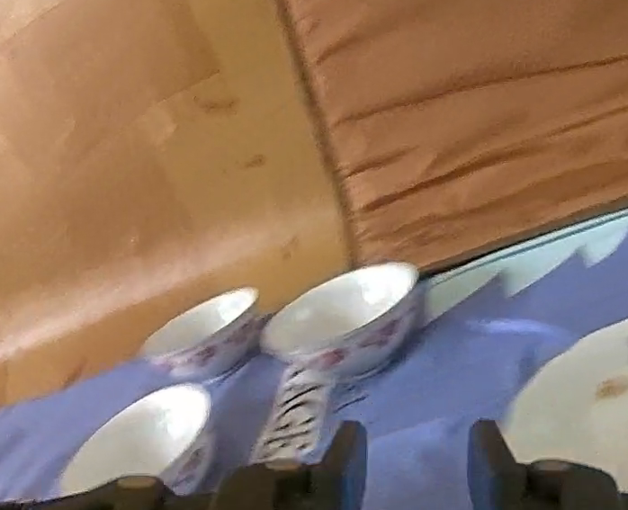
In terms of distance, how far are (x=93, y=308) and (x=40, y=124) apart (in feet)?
0.59

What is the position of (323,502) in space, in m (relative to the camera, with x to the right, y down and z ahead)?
(0.001, 0.035, 0.090)

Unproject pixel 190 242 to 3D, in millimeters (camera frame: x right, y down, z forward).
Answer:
(-109, -11, 587)

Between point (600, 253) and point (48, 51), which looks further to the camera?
point (48, 51)

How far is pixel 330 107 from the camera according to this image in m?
0.51

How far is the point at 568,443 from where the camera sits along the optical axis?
20.9 cm

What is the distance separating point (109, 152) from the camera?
565 mm

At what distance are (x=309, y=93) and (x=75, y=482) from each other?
33.4 centimetres

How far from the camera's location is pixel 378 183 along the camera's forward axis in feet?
1.72

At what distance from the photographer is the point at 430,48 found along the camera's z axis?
477 mm

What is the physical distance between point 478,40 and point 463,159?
0.304 ft

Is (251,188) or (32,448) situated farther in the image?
(251,188)

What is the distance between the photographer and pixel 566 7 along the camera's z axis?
17.65 inches

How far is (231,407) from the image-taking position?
394 mm

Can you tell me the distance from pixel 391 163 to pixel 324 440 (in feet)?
0.86

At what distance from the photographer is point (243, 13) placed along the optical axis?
502mm

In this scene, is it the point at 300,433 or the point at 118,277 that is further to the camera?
the point at 118,277

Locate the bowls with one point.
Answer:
(341,322)
